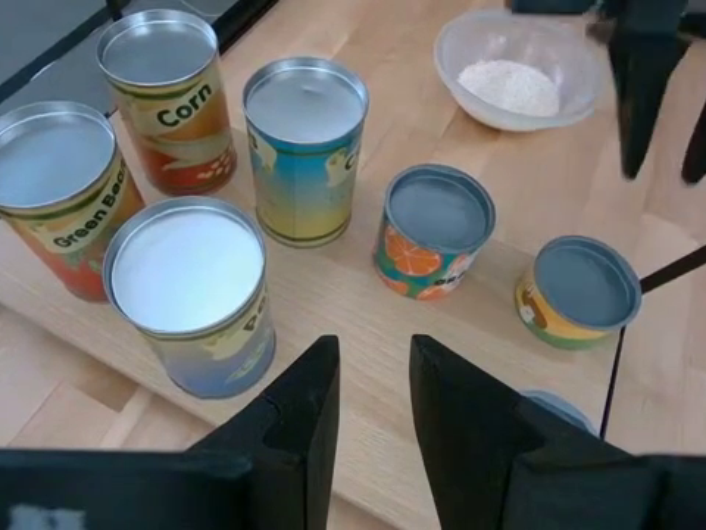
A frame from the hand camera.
Is the target, the white-topped can @ (x=187, y=292), left or right of where the fingers are? Left.
What forward advance puts the fingertips level with the white-topped can @ (x=187, y=292)? Roughly 3.4 inches.
